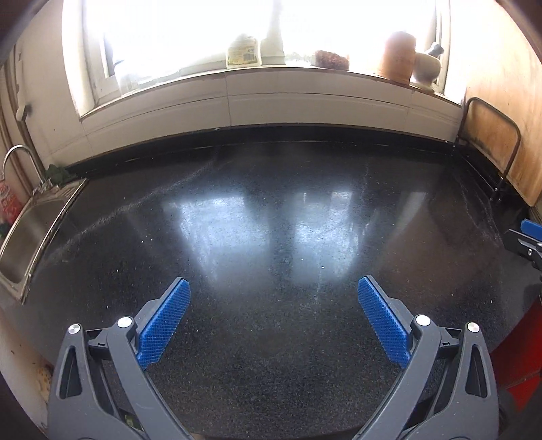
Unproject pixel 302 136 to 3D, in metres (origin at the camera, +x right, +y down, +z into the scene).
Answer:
(0.069, -0.191, 0.449)

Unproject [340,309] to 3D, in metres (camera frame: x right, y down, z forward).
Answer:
(0.071, 0.094, 0.195)

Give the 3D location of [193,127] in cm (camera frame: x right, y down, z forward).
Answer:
(-18.5, -21.7, 43.2)

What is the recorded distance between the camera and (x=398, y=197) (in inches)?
12.41

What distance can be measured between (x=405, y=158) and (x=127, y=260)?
0.59m

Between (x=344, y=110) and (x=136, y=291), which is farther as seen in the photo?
(x=344, y=110)

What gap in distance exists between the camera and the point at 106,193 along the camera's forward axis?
0.36m

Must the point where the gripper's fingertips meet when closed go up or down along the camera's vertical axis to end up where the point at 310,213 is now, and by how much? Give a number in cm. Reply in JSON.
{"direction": "up", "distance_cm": 4.5}

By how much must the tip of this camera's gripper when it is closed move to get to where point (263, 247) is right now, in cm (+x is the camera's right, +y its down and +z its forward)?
(-1.0, -0.1, 12.5)

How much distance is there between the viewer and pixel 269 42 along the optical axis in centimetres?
34.5

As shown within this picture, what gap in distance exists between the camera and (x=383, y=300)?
8.6cm

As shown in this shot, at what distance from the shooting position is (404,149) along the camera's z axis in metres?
0.45

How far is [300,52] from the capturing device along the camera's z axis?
0.35m

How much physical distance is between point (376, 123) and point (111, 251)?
612 millimetres

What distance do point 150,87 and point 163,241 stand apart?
1.237 feet

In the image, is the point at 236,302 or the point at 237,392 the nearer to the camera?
the point at 237,392

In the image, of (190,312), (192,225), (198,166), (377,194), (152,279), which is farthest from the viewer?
(198,166)

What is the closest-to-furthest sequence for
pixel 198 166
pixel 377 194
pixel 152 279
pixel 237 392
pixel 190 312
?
pixel 237 392 < pixel 190 312 < pixel 152 279 < pixel 377 194 < pixel 198 166

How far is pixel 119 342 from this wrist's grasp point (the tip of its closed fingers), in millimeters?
98

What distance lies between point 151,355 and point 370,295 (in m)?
0.11

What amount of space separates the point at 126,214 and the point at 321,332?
35.6 cm

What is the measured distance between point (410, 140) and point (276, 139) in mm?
362

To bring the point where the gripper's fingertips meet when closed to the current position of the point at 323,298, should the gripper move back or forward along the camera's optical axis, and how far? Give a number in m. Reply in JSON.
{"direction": "forward", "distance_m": 0.076}

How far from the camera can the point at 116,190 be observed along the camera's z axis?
364mm

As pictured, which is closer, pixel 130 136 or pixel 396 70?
pixel 396 70

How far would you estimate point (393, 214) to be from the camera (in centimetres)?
28.9

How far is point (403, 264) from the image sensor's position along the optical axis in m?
0.23
